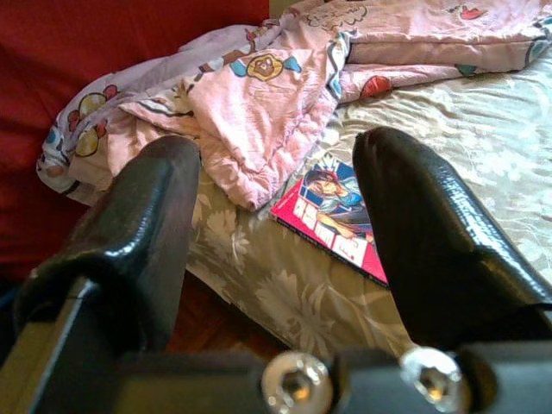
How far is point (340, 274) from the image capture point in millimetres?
453

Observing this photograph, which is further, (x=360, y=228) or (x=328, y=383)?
(x=360, y=228)

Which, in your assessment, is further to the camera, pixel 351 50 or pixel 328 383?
pixel 351 50

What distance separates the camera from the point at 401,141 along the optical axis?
0.076 metres

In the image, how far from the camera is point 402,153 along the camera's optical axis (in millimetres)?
73

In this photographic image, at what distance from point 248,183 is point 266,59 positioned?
305mm

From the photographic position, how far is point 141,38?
0.758m

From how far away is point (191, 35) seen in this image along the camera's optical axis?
83.7 centimetres

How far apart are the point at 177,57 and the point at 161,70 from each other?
0.145 feet

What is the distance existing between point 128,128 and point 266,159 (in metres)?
0.271

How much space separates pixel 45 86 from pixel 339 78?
21.93 inches

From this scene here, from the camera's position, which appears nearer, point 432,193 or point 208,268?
point 432,193

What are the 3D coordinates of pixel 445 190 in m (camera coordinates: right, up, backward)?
(0.031, 0.002, -0.064)

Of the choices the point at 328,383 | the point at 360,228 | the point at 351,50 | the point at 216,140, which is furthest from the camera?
the point at 351,50

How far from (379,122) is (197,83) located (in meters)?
0.344

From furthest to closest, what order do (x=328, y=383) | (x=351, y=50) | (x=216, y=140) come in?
(x=351, y=50) → (x=216, y=140) → (x=328, y=383)

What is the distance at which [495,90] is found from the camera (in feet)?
2.192

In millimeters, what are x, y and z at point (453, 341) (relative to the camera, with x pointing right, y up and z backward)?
(37, -28, -72)

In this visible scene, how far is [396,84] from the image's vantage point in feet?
2.254

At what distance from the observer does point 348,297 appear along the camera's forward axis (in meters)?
0.441

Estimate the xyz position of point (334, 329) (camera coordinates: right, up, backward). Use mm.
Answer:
(79, -166, -461)

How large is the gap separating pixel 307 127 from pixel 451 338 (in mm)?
565

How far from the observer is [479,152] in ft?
1.847
